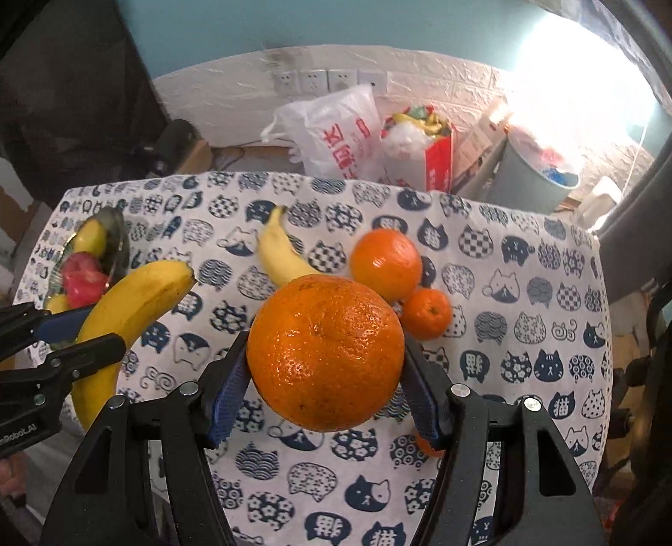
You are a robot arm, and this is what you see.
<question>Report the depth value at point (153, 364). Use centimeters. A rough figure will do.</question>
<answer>Roughly 22 centimeters from the viewpoint.</answer>
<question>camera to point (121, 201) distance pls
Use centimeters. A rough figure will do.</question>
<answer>Estimated at 35 centimeters.</answer>
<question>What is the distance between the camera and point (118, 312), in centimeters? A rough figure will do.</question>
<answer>Estimated at 12 centimeters.</answer>
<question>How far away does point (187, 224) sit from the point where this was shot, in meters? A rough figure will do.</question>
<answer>The depth is 0.29 meters.</answer>
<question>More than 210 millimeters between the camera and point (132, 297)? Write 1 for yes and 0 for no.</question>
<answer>0</answer>
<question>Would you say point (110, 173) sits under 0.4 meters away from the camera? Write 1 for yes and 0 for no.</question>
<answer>0</answer>
